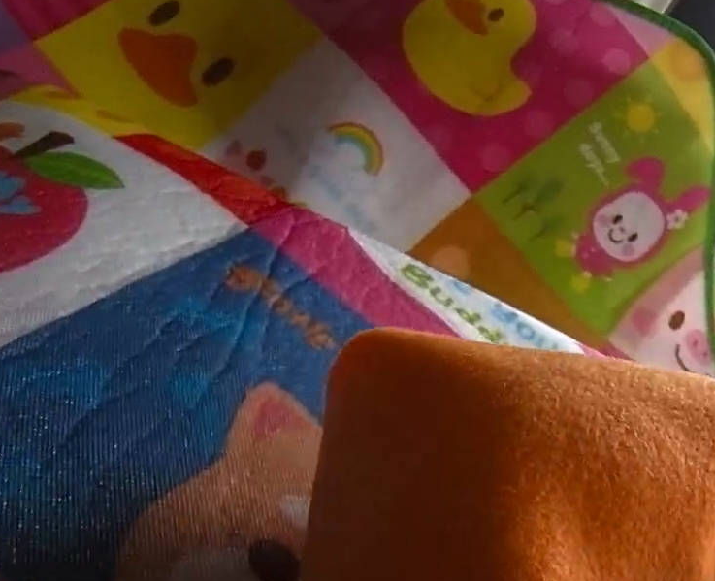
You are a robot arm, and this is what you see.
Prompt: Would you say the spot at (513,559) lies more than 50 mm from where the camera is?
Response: Yes.

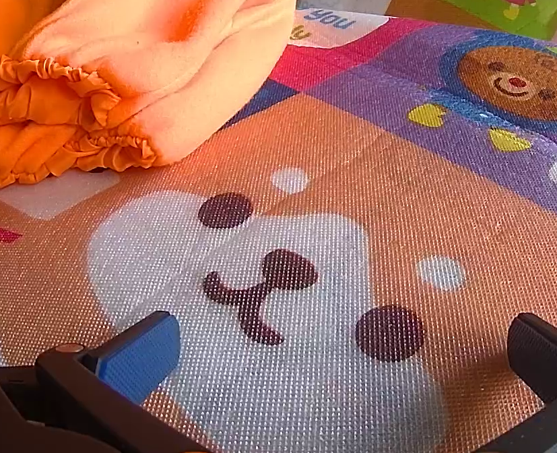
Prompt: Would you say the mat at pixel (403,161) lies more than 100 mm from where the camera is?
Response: Yes.

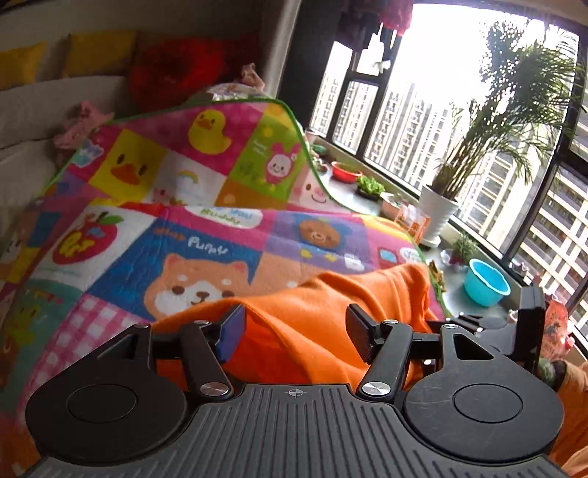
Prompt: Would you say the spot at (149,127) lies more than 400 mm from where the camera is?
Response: Yes.

